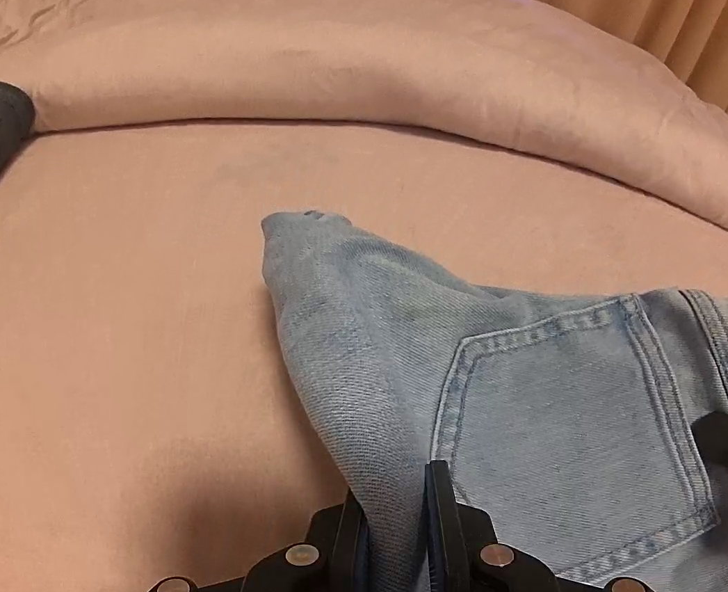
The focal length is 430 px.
- i need the depth for the spot at pixel (290, 518)
Answer in inches. Tell me briefly.
- The camera is 5.4 inches from the spot at pixel (290, 518).
- Order the pink bed sheet seen at (97, 373) and the light-blue jeans seen at (549, 415) by distance to the camera: which is closest? Tell me briefly.
- I'd say the light-blue jeans.
- Which of the spot at pixel (107, 511) and the spot at pixel (438, 88) is the camera farther from? Tell me briefly.
- The spot at pixel (438, 88) is more distant.
